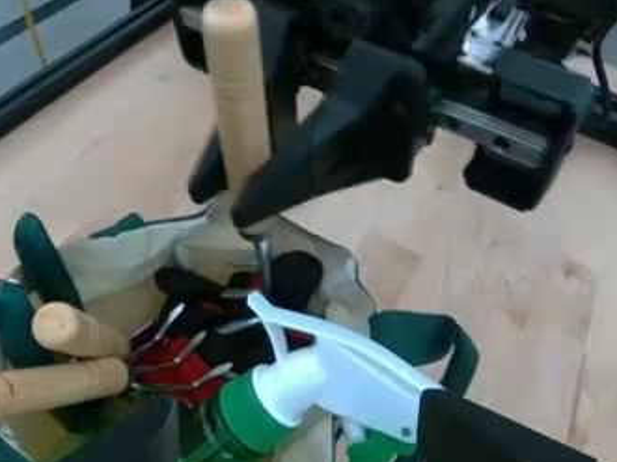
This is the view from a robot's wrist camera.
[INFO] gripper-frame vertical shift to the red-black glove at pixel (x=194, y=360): 56 millimetres down
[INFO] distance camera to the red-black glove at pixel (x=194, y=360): 263 millimetres
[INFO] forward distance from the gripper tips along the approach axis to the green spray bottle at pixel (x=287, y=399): 98 millimetres
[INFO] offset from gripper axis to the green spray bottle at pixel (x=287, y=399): 8 millimetres to the right, 50 millimetres down
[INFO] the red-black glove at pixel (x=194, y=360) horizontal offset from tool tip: 29 millimetres to the left
